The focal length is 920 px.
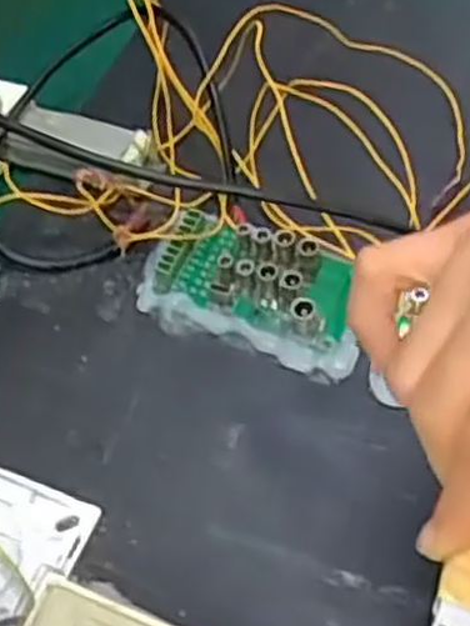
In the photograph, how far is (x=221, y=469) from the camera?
0.331m

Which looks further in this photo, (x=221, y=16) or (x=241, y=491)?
(x=221, y=16)

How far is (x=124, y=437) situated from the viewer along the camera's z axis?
1.118 feet

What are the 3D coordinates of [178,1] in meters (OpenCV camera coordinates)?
(-0.032, -0.173, 0.506)

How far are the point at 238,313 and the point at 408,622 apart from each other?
12.7 cm

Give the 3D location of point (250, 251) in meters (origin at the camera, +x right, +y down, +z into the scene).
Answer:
(0.006, -0.024, 0.366)

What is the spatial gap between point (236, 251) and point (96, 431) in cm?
9.0

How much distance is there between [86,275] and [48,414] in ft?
0.208

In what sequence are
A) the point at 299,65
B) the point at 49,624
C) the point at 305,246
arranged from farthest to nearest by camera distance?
the point at 299,65
the point at 305,246
the point at 49,624

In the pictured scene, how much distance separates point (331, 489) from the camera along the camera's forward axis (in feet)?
1.057

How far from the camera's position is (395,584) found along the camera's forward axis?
303 millimetres

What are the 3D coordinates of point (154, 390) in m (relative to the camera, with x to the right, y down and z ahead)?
(-0.030, 0.029, 0.351)

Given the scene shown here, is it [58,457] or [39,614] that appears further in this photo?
[58,457]

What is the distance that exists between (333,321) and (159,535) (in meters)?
0.101

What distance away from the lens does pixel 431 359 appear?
0.230 m

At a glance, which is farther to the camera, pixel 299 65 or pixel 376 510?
pixel 299 65

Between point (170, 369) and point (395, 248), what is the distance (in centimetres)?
14.0

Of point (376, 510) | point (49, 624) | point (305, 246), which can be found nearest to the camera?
point (49, 624)

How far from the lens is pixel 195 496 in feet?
1.071

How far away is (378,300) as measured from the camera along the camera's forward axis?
242 millimetres

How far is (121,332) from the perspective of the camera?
0.364 meters

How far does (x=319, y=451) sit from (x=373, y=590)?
5.1 cm

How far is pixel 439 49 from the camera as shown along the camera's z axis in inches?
19.69
